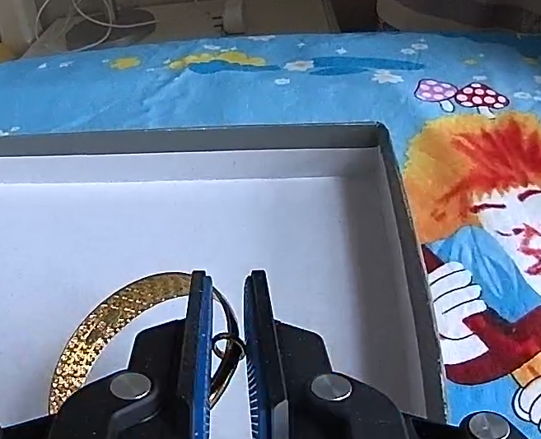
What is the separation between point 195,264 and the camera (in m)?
0.22

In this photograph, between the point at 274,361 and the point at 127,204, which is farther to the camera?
the point at 127,204

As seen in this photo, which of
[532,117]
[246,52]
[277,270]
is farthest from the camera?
[246,52]

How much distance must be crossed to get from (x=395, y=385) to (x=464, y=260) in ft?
0.24

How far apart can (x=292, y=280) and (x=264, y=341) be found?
12.0cm

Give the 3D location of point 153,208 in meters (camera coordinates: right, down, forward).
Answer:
(-0.057, -0.005, 0.243)

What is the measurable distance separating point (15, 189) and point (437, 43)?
315 mm

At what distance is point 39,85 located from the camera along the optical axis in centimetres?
33.3

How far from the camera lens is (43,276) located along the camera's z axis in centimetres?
21.4

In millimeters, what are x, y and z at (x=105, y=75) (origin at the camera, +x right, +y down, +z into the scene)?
(-117, -102, 337)

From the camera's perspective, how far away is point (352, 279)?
20.7cm

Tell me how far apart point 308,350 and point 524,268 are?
157 millimetres

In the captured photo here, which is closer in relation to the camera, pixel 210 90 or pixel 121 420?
pixel 121 420

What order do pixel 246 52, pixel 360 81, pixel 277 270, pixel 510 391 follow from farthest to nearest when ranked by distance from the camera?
pixel 246 52 → pixel 360 81 → pixel 277 270 → pixel 510 391

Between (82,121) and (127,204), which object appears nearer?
(127,204)

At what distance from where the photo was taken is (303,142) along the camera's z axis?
24.1cm

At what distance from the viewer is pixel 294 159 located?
246mm

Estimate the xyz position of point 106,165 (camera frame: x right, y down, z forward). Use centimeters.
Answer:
(-8.4, -2.7, 25.2)

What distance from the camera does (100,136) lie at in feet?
0.80

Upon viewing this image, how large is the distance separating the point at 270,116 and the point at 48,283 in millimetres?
161

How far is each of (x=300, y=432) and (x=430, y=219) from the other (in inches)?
7.02

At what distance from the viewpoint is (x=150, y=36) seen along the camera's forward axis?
72.8 centimetres

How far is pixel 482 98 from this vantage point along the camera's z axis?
0.30 m
